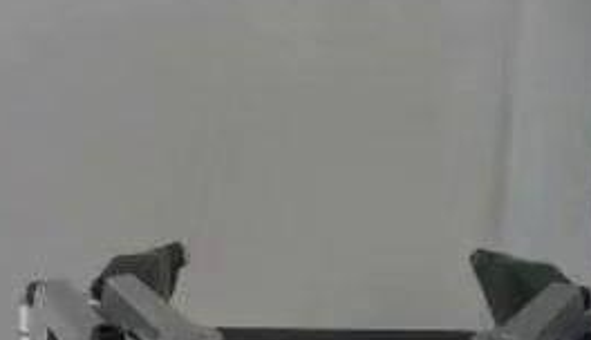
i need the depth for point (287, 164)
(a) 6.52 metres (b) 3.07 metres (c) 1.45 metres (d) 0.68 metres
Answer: d
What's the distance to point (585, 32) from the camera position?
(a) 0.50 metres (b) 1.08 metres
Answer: a
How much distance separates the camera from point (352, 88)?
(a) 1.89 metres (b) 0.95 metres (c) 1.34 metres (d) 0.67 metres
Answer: d
